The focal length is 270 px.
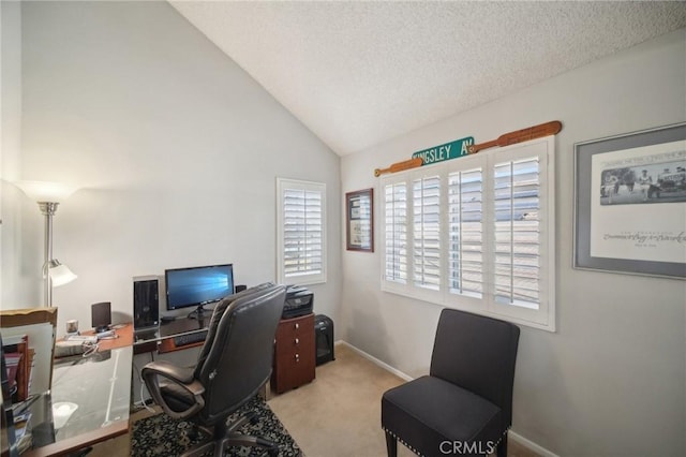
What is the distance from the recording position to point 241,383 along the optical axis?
154 centimetres

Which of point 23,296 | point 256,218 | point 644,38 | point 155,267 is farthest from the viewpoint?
point 256,218

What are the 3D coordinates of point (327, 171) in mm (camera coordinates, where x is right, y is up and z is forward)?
(-198, 731, 3400)

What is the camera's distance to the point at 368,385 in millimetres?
2539

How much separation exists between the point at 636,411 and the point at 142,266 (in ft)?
11.4

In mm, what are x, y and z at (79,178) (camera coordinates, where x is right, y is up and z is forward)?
(-2070, 392, 2100)

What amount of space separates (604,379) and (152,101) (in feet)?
12.5

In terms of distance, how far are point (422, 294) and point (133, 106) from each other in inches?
119

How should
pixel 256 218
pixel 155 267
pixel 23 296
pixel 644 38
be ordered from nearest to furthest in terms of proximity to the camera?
pixel 644 38
pixel 23 296
pixel 155 267
pixel 256 218

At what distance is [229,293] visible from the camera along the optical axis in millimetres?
2535

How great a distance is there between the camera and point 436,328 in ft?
7.20

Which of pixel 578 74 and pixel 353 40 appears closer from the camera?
pixel 578 74

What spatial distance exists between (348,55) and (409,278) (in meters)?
2.00

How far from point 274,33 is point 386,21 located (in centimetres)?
99

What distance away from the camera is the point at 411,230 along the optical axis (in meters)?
2.58

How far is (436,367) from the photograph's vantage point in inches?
75.5

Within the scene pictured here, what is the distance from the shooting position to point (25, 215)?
1878mm

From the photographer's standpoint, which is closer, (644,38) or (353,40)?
(644,38)

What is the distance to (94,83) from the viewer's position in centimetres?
215

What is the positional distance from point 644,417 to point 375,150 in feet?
8.97

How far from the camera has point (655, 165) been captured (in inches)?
52.3

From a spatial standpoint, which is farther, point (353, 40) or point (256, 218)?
point (256, 218)

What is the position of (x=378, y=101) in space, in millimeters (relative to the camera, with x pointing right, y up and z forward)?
(325, 1149, 2414)
